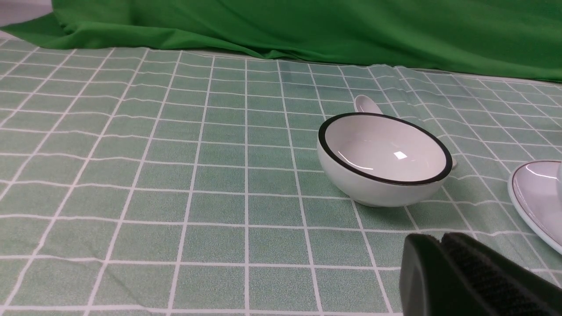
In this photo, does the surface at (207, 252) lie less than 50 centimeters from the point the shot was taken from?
Yes.
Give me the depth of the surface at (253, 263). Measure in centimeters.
28.3
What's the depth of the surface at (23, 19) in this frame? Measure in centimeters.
58.8
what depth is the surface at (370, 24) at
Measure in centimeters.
61.2
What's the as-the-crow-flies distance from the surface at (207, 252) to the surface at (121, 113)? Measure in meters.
0.219
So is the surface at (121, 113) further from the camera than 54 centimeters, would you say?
No.
